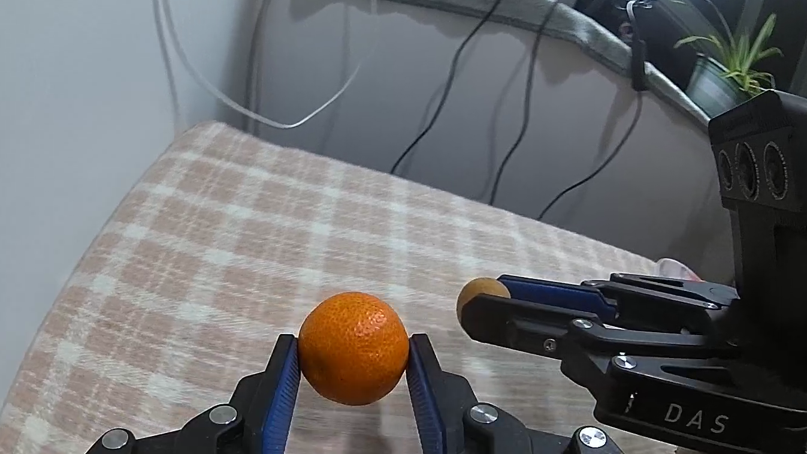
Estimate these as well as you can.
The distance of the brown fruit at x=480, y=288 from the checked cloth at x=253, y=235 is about 12.3 cm.
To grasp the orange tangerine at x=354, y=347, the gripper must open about 3.4 cm.
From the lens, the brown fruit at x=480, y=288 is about 14.6 cm away.
